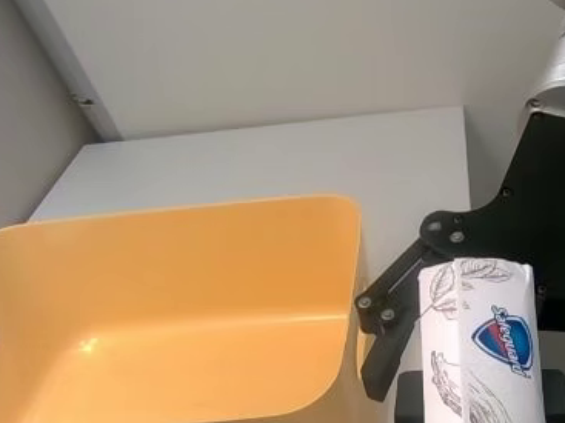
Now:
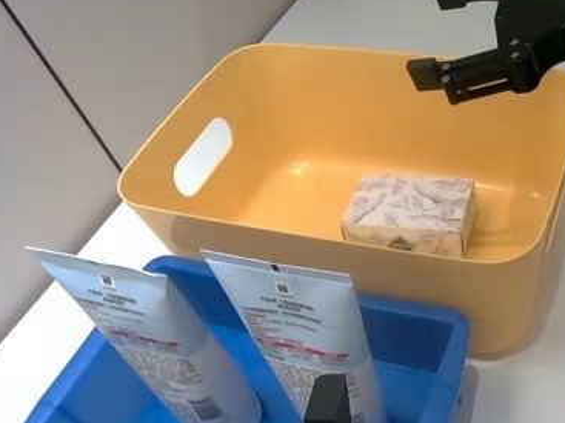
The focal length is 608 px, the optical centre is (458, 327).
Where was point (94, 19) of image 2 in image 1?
out of view
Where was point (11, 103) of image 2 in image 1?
out of view
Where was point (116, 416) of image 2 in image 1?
out of view
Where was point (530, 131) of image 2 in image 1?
[321, 259]
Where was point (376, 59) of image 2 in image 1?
[140, 221]
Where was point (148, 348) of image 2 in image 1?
out of view
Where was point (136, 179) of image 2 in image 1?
out of view
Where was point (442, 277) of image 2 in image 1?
out of view
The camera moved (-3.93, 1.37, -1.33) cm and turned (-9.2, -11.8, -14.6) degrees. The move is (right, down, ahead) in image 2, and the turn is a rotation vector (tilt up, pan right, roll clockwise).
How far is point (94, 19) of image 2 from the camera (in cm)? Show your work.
Same point in image 1: out of view, so can't triangulate
Depth: about 47.9 cm
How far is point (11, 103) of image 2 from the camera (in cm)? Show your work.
Same point in image 1: out of view, so can't triangulate
Depth: about 43.5 cm
